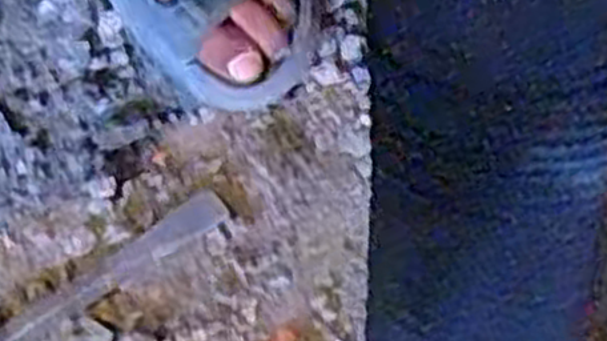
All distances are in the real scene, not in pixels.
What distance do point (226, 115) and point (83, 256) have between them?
12.5 cm

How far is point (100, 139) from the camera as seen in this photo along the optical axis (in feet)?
2.134

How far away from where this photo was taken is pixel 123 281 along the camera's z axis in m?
0.619

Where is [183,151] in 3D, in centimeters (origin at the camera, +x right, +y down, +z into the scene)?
(-7.4, -1.2, 65.9)

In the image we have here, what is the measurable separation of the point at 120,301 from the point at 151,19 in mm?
169

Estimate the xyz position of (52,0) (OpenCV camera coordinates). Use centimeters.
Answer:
(-15.9, -10.7, 66.9)

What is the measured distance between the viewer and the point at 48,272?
0.627 meters

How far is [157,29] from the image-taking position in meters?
0.641

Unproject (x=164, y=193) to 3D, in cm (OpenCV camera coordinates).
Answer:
(-8.4, 1.4, 64.4)

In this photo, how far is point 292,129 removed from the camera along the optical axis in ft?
2.197

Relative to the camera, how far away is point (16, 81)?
0.662 meters

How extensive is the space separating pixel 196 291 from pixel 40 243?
97mm

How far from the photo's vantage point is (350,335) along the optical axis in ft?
2.071

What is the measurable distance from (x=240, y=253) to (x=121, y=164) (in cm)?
9.0

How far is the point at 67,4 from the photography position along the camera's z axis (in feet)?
2.189

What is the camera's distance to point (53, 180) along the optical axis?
2.111 ft

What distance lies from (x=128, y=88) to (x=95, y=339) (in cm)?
15.8

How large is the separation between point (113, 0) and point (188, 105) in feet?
0.266
